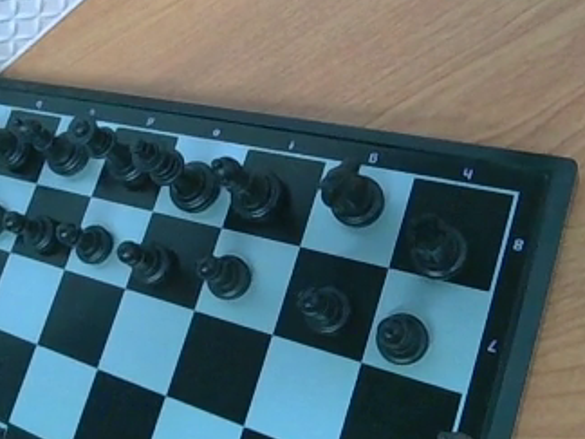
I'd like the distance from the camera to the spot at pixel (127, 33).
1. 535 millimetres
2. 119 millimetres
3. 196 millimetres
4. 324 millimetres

4. 324 millimetres

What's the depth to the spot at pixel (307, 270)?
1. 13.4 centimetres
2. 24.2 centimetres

2. 24.2 centimetres

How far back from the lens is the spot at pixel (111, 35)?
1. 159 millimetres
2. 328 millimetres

2. 328 millimetres

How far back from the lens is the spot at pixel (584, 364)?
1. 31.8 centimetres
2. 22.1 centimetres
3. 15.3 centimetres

2. 22.1 centimetres

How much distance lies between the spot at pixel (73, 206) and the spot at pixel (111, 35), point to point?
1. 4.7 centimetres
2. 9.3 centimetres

2. 9.3 centimetres

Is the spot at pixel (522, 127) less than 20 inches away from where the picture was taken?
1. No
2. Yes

2. Yes

